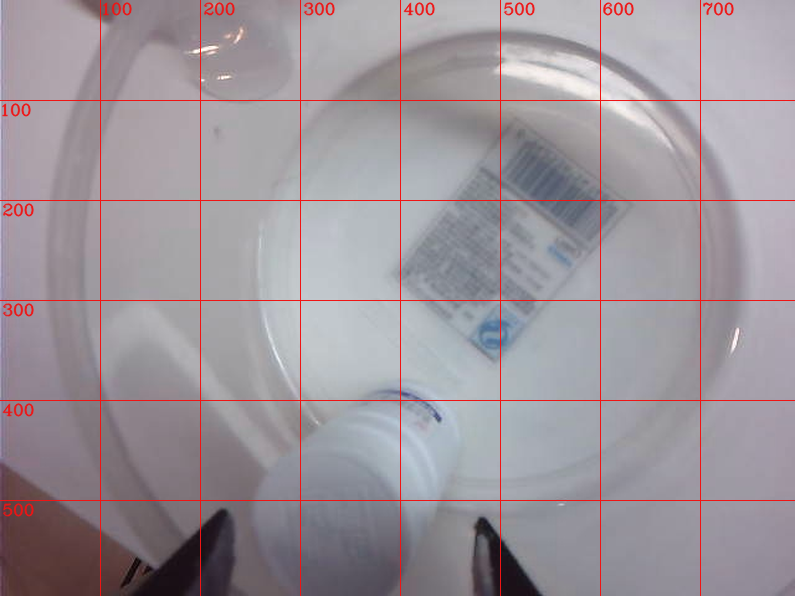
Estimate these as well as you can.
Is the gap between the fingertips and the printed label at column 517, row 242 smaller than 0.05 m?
No
